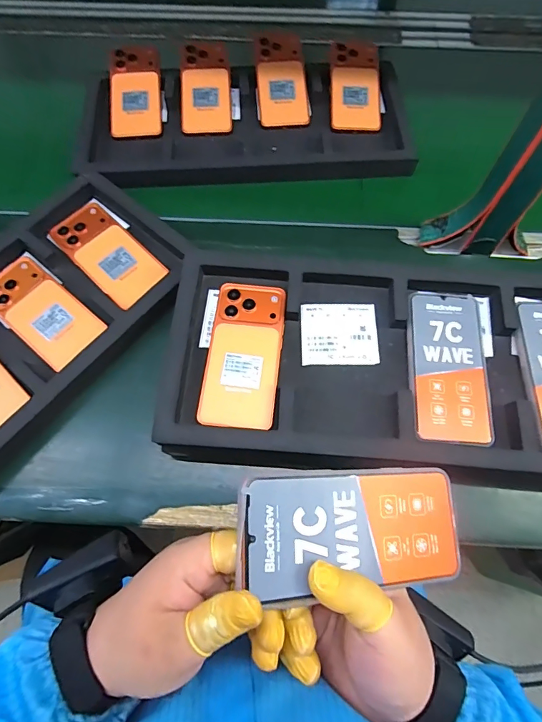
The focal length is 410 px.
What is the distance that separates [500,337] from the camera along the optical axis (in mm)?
449

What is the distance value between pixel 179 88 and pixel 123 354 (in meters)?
0.449

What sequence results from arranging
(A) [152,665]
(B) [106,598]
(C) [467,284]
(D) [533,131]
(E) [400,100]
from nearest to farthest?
(A) [152,665]
(B) [106,598]
(D) [533,131]
(C) [467,284]
(E) [400,100]

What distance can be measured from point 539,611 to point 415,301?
111.8cm

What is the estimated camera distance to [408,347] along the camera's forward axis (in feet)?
1.432

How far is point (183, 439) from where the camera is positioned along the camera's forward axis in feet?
1.271

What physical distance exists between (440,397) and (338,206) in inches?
12.95

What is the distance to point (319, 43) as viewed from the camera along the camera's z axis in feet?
2.130

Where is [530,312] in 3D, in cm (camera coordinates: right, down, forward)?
(28.5, -5.3, 44.4)

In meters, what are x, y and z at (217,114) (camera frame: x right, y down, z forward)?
(-0.082, -0.378, 0.622)

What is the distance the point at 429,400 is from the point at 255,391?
17.7cm

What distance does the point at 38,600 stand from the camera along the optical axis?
0.974 ft

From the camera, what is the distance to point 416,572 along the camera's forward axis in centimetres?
28.4

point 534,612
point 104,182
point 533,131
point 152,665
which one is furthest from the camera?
point 534,612

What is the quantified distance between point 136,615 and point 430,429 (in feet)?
0.976

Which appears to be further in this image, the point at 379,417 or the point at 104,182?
the point at 104,182

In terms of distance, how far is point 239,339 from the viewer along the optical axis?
17.26 inches

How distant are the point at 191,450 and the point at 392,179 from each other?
48.4 cm

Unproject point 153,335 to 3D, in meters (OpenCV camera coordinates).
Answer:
(-0.141, -0.030, 0.486)

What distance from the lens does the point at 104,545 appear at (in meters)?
0.315

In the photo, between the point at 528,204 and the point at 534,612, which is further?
the point at 534,612

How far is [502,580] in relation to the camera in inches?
42.32

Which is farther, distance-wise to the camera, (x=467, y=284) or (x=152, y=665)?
(x=467, y=284)
